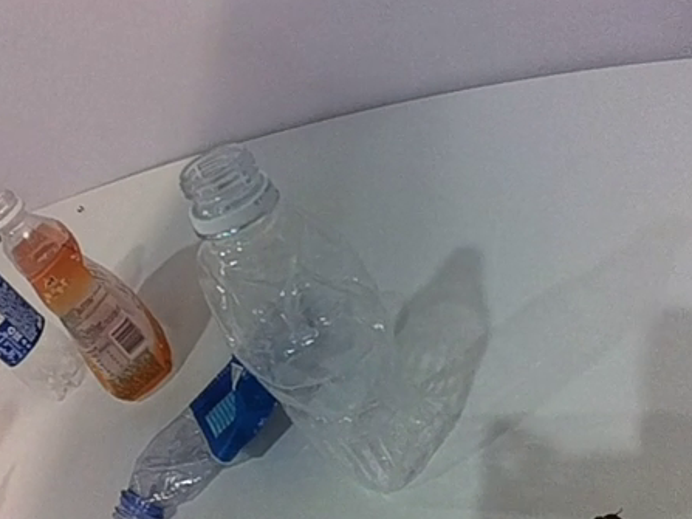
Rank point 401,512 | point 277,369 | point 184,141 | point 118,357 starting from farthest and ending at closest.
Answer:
point 184,141 > point 118,357 > point 401,512 > point 277,369

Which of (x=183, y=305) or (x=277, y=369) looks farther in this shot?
(x=183, y=305)

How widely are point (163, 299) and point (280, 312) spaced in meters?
0.344

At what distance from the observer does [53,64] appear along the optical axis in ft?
2.019

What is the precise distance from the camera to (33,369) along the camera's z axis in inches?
16.20

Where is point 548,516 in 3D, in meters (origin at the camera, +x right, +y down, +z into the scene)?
(0.106, 0.133, 0.238)

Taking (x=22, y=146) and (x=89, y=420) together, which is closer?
(x=89, y=420)

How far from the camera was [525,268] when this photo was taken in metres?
0.360

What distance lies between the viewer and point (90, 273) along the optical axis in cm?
33.8

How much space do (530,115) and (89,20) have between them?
0.532 m

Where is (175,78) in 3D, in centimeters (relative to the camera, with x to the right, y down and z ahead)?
(-21.4, -22.9, 61.8)

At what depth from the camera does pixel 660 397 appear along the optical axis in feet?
0.845

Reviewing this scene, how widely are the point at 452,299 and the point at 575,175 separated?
0.157 m

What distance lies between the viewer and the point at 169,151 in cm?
70.7

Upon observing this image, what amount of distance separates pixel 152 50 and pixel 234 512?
53.5 centimetres

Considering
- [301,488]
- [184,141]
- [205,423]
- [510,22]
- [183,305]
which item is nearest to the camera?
[301,488]

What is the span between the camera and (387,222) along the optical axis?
0.450 meters

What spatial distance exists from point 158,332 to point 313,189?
210mm

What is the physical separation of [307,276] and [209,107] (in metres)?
0.528

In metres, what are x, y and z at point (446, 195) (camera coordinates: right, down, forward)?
(0.086, -0.055, 0.446)

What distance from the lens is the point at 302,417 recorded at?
22.6 cm

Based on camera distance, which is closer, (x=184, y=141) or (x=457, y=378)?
(x=457, y=378)

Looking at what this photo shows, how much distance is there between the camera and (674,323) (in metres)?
0.285
